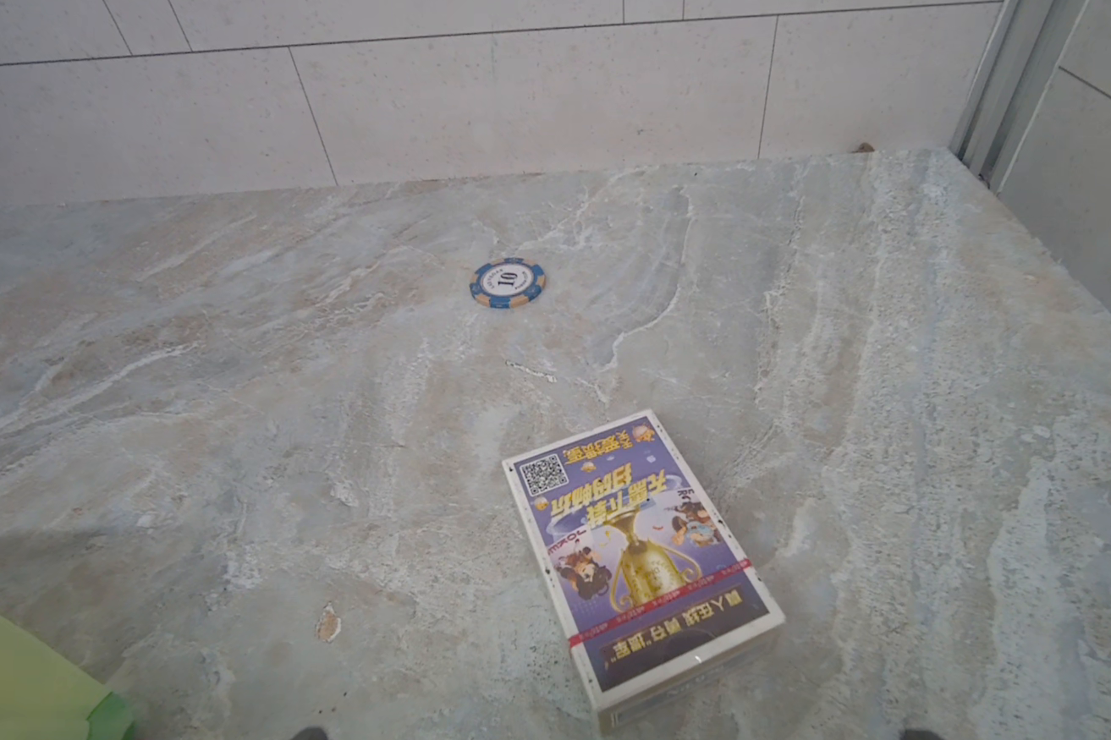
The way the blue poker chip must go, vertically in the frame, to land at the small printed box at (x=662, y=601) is down.
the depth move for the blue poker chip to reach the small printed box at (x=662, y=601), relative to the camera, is closer
